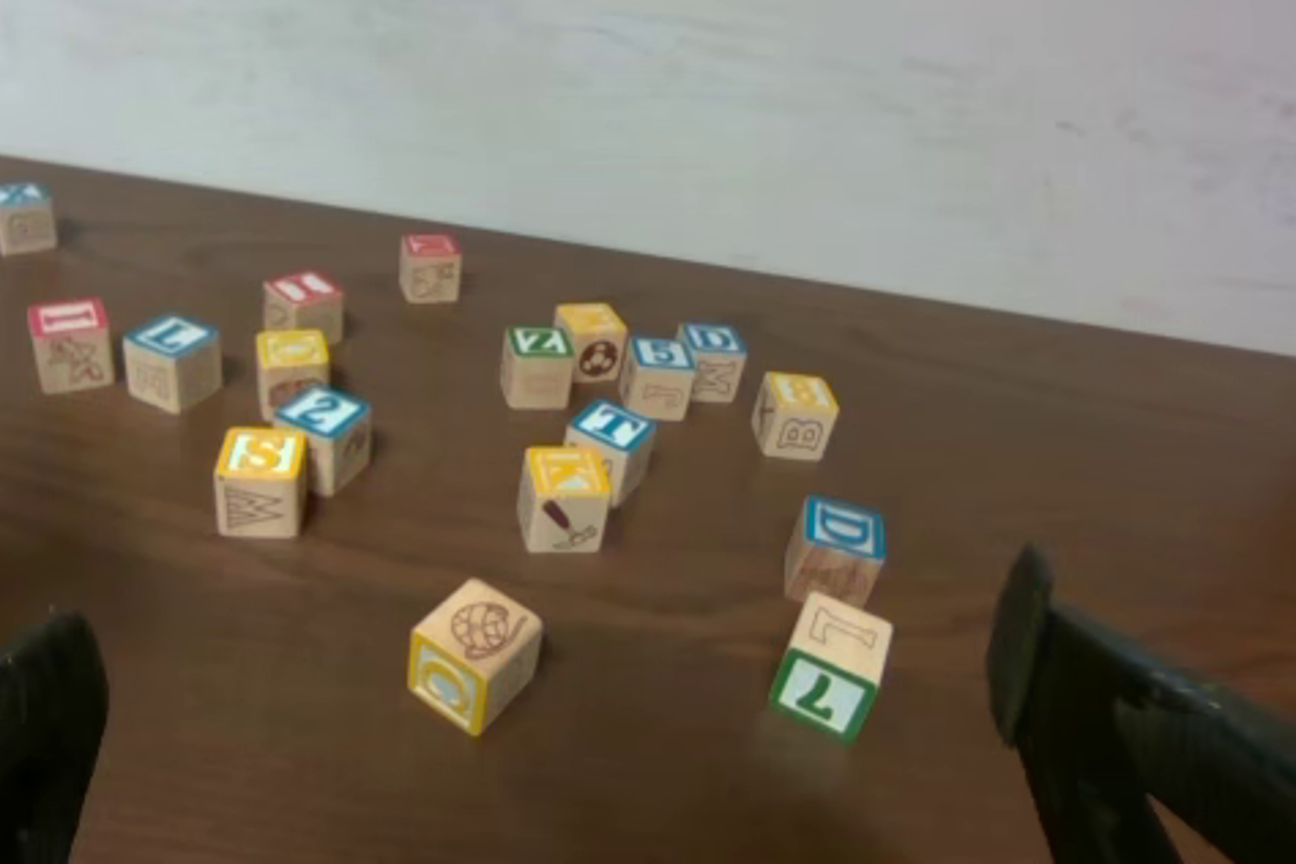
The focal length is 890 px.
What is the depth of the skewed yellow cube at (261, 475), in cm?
33.2
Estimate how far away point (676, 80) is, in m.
0.564
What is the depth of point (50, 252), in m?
0.509
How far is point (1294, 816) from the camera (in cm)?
6.0
